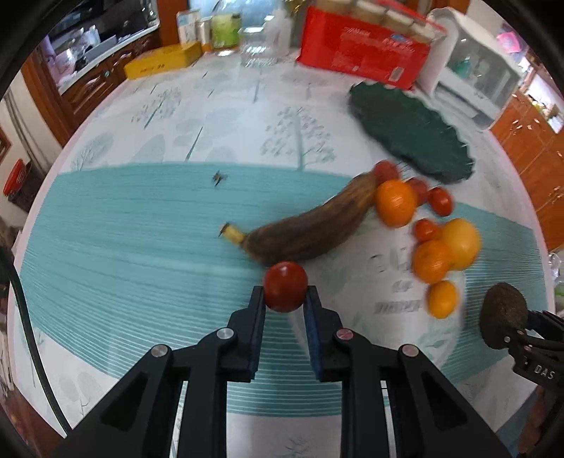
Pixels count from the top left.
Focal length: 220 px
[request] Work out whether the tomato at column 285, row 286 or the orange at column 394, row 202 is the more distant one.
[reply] orange
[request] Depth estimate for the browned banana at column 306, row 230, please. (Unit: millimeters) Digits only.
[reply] 154
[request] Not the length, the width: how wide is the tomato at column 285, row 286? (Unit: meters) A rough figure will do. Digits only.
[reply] 0.02
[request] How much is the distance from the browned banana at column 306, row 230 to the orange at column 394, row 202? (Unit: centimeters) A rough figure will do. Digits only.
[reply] 9
